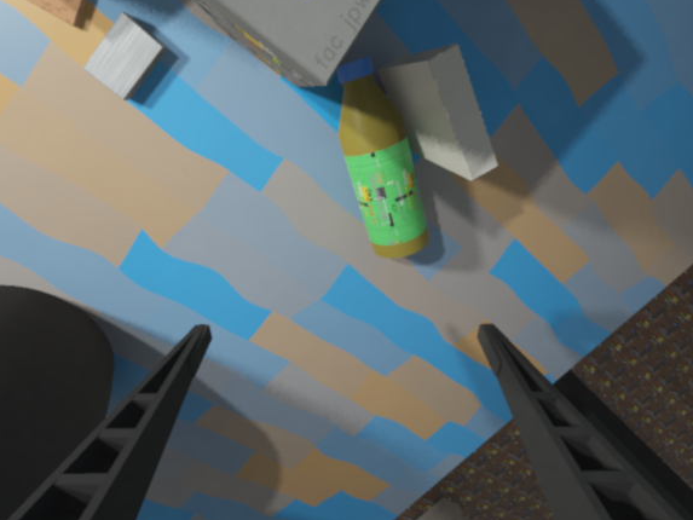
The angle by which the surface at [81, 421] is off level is 82°.
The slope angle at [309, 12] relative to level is 0°.
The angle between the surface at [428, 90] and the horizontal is 90°.
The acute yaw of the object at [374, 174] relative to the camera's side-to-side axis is 73°.
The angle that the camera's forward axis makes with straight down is 28°.
